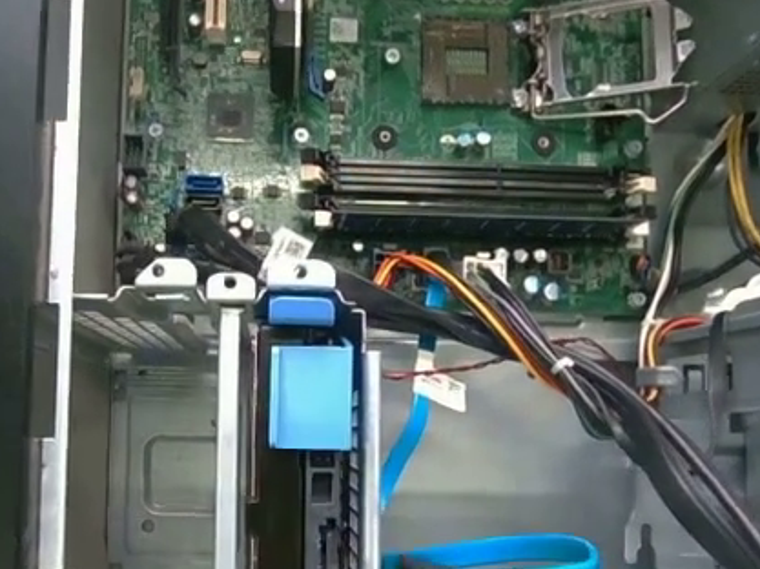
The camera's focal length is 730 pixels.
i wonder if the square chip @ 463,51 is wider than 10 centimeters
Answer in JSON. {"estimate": false}
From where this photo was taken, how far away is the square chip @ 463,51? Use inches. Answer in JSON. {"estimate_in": 13.3}
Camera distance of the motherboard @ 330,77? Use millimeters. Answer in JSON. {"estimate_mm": 324}
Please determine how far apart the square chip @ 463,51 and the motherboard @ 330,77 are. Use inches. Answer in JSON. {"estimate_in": 2.6}
